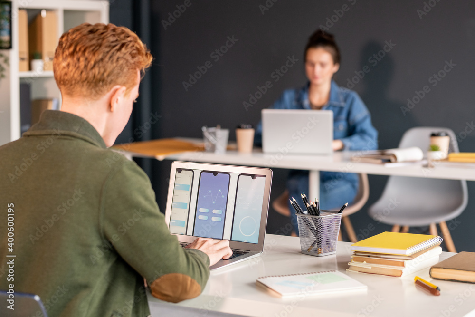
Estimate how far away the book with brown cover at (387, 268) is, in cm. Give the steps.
Edge pixels: (347, 269), (437, 262)
True size ≈ 21.7 cm
Size in pixels = √((437 − 347)² + (269 − 262)²) = 90 px
Focal length ≈ 1260 px
Distance from the camera = focal length × true size ÷ size in pixels = 1260 × 21.7 ÷ 90 = 303.8 cm
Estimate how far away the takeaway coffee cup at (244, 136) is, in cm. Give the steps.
Edge pixels: (245, 123), (243, 153)
True size ≈ 11.2 cm
Size in pixels = √((245 − 243)² + (153 − 123)²) = 30 px
Distance from the camera = focal length × true size ÷ size in pixels = 1260 × 11.2 ÷ 30 = 470.4 cm
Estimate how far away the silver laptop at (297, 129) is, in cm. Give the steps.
Edge pixels: (262, 131), (333, 132)
True size ≈ 25.5 cm
Size in pixels = √((333 − 262)² + (132 − 131)²) = 71 px
Distance from the camera = focal length × true size ÷ size in pixels = 1260 × 25.5 ÷ 71 = 452.5 cm
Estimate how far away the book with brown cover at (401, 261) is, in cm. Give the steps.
Edge pixels: (353, 261), (441, 253)
True size ≈ 21.3 cm
Size in pixels = √((441 − 353)² + (261 − 253)²) = 88 px
Distance from the camera = focal length × true size ÷ size in pixels = 1260 × 21.3 ÷ 88 = 305.0 cm
